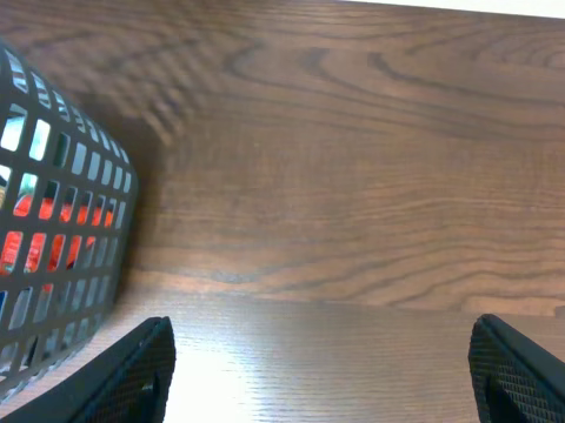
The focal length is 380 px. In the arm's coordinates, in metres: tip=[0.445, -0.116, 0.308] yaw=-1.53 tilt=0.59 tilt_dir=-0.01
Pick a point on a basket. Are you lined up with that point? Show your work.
Basket: pixel (45, 182)
Going straight down, the gripper lands at: (317, 290)
Error right in the picture: about -0.188 m
Error up in the picture: about 0.080 m
Picture right, in the arm's axes = (cos(yaw), sin(yaw)) = (cos(-1.53), sin(-1.53)) = (0.041, -0.999)
Picture up, in the arm's axes = (-sin(yaw), cos(yaw)) = (0.999, 0.041)
Move = error right * picture right + error up * picture up = -0.188 * (0.041, -0.999) + 0.080 * (0.999, 0.041) = (0.072, 0.191) m
New position = tip + move = (0.445, -0.116) + (0.072, 0.191) = (0.517, 0.075) m
Length of the move = sqrt(0.072^2 + 0.191^2) = 0.204 m
Lined up (within 0.02 m)? 0.204 >= 0.02, so no
